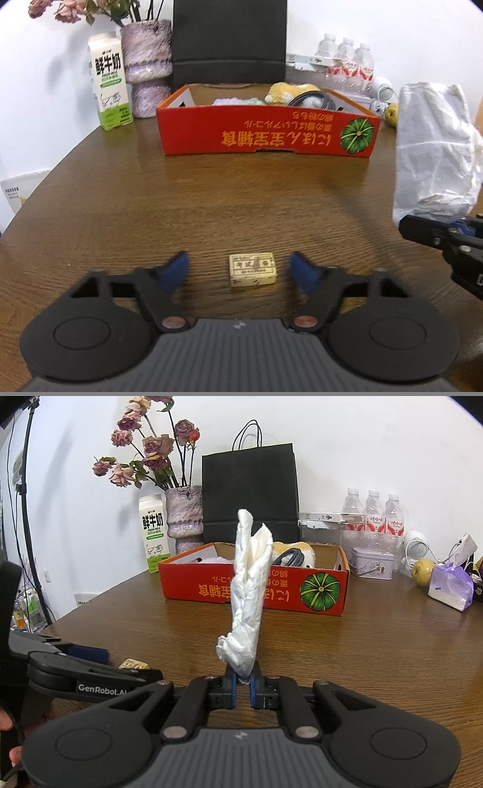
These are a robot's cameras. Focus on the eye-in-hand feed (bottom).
Does the camera see the crumpled white tissue seen at (x=249, y=592) at a greater distance than the tin seen at (x=372, y=563)? (yes/no)
no

What's the depth to the black paper bag seen at (x=251, y=492)?
49.5 cm

Can you tell how much farther the camera is from the pear seen at (x=423, y=572) than from the surface at (x=374, y=610)?
6.1 cm

Taking depth into account, what's the distance between the surface at (x=180, y=718) and the tin seen at (x=372, y=563)?
53.3 cm

Depth of the surface at (x=180, y=718) from the viewer?
6.2 cm

